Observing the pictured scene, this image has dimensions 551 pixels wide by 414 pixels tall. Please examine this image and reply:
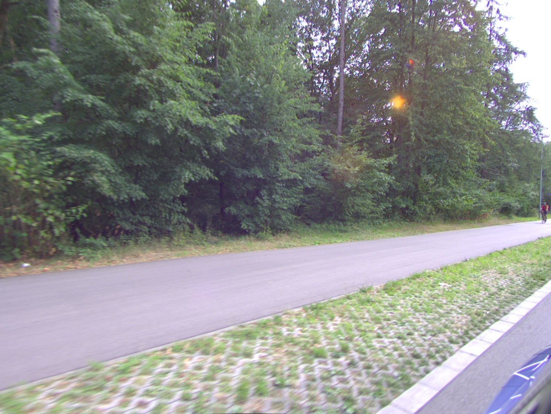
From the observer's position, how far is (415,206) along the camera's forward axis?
2016 cm

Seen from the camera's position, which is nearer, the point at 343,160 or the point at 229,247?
the point at 229,247

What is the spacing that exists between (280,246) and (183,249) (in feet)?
9.79

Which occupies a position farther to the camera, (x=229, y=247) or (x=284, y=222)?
(x=284, y=222)

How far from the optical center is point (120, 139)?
8799mm

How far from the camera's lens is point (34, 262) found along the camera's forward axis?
20.6 feet

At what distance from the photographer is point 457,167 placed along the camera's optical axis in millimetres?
19177

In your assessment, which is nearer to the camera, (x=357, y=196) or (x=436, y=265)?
(x=436, y=265)

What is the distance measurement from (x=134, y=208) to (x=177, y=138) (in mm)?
2179

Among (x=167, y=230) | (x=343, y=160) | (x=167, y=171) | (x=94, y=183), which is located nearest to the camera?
(x=94, y=183)

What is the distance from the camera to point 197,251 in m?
8.37

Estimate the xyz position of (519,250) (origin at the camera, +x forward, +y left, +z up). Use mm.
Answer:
(11055, -7430, -1272)

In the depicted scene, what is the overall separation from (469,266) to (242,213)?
6.57m

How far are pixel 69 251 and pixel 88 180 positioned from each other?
1.50m

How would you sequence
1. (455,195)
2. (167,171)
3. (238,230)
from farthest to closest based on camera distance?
(455,195) > (238,230) > (167,171)

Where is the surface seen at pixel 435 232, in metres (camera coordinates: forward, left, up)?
(16.79, -7.52, -1.16)

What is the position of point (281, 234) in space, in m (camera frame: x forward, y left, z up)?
(12.54, -0.21, -0.97)

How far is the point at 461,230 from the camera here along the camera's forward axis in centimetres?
1835

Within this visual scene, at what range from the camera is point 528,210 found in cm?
3964

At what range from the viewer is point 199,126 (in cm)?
940

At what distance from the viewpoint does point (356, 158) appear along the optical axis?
15133 millimetres

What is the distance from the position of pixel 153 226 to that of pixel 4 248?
11.7ft

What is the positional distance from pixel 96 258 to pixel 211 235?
4.07m
